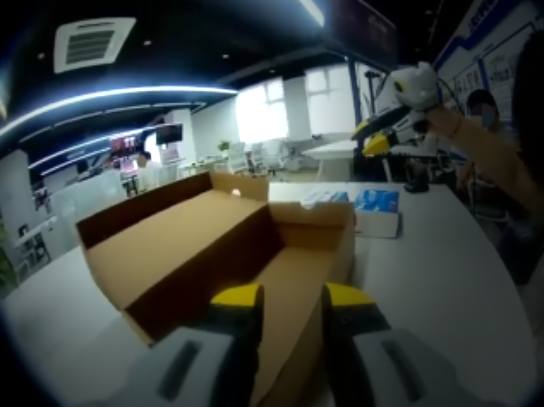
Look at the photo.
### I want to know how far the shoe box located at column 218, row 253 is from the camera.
Depth: 25cm.

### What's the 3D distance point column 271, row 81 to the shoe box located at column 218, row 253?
About 528cm, straight-line.

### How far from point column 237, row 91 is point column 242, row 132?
Best guess: 120cm.

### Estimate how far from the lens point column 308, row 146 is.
Roughly 450cm.

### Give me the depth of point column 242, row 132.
Looks like 523cm.

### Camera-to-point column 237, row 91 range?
It's about 485cm away.

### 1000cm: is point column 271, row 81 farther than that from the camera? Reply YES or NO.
NO

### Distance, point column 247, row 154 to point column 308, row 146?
About 147cm apart.

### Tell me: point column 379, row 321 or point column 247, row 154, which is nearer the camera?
Should be point column 379, row 321.

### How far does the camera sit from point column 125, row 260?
18cm from the camera.

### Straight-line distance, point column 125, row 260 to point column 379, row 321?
My estimate is 25cm.

